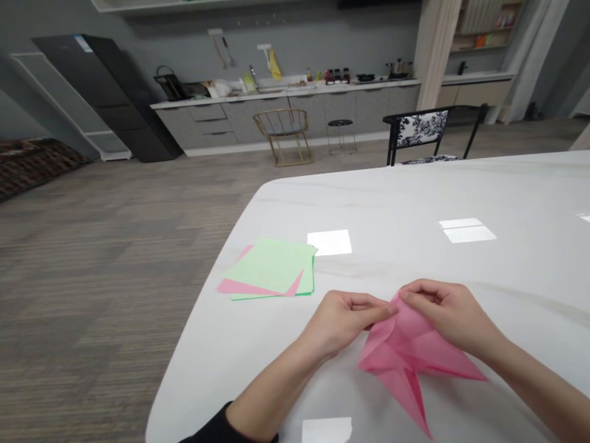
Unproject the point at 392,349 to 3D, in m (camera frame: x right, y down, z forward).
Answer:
(0.119, 0.209, 0.261)

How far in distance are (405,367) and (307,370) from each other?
0.119 meters

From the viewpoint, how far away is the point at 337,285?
15.38 inches

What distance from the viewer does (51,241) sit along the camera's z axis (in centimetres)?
225.9

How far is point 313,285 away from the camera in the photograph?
416 mm

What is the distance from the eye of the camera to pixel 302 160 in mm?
3004

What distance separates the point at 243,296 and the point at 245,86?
3.919m

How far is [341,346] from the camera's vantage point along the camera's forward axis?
0.760ft

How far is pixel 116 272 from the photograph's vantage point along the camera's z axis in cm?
173.4

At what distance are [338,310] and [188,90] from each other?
426.7 centimetres

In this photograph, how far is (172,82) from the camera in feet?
11.020

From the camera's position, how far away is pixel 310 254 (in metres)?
0.484

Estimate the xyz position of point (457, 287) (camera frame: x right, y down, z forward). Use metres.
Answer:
(0.186, 0.100, 0.236)

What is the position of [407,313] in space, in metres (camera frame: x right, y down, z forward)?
(0.138, 0.151, 0.262)

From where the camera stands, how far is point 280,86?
10.638ft
